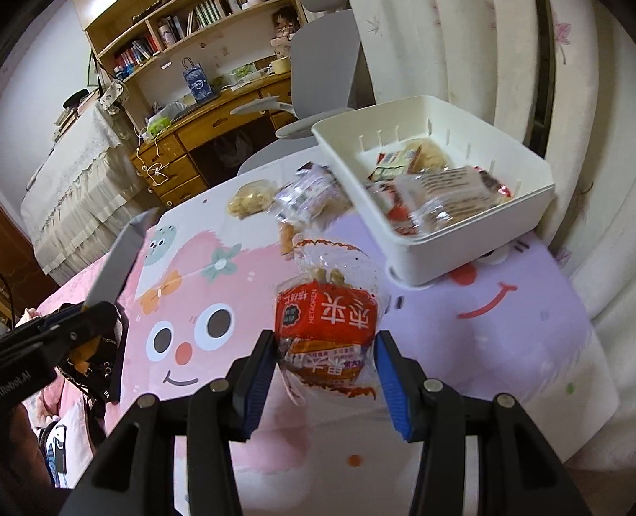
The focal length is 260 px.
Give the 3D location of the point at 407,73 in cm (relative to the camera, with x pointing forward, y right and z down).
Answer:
(45.5, 20.2, -43.2)

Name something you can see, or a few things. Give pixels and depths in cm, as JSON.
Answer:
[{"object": "red label", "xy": [327, 316], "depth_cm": 10.4}, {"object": "white bin", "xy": [463, 249], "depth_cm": 22.6}]

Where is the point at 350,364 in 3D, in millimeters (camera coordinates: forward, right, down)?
(99, 13, 44)

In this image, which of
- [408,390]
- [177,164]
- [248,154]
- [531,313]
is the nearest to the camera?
[408,390]

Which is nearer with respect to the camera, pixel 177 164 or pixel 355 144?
pixel 355 144

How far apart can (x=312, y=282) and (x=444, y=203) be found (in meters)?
0.20

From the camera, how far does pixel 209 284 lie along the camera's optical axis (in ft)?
1.18

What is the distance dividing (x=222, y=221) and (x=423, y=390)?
452 millimetres

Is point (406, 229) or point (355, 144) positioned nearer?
point (406, 229)

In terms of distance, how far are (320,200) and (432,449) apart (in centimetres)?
32.8

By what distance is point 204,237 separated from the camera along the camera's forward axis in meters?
0.44

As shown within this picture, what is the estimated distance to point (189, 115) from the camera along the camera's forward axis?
1.11 meters

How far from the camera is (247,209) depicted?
1.395 feet

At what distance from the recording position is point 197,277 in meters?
0.38

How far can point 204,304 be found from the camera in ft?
1.12

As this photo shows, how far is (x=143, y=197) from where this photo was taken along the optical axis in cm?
130.7

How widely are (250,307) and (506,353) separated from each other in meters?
0.30

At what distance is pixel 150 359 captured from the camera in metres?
0.31
